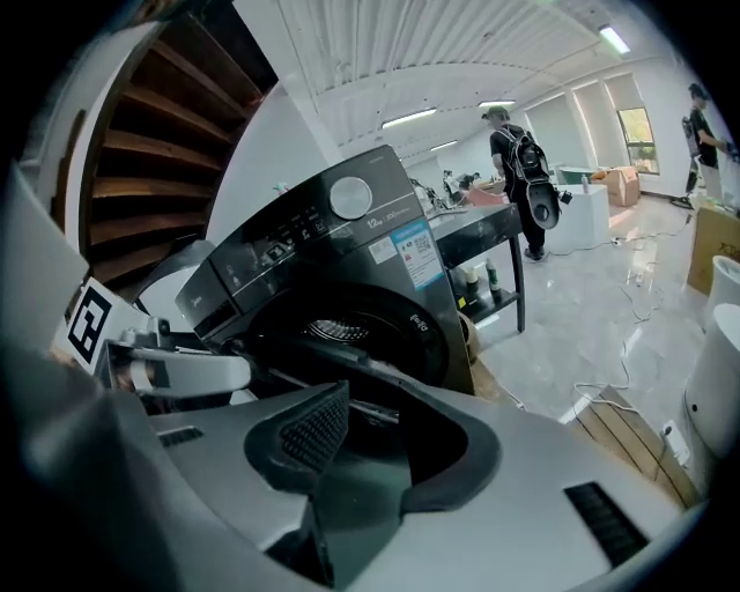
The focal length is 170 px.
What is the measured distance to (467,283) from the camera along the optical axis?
117.1 cm

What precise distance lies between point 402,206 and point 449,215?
3.453 feet

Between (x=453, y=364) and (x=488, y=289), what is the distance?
83.7 cm

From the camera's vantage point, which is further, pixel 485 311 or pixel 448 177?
pixel 448 177

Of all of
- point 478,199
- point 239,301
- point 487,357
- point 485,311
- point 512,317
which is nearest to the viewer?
point 239,301

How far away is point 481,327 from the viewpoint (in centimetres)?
123.5

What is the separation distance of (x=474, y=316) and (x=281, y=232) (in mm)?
978

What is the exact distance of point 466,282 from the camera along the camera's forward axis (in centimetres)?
117.3

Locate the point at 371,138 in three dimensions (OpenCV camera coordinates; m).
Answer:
(-0.058, -3.668, 3.168)

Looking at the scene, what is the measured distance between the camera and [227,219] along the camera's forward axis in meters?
1.33

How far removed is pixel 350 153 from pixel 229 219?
3.54m

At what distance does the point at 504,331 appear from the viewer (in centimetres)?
109.1

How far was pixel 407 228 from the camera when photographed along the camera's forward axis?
0.899 feet

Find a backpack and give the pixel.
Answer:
(520,175)

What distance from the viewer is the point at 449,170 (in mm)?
4555

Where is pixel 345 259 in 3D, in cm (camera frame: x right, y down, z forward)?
(-4.8, -6.3, 27.9)

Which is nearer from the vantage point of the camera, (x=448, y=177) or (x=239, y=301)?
(x=239, y=301)

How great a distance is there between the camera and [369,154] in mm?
229
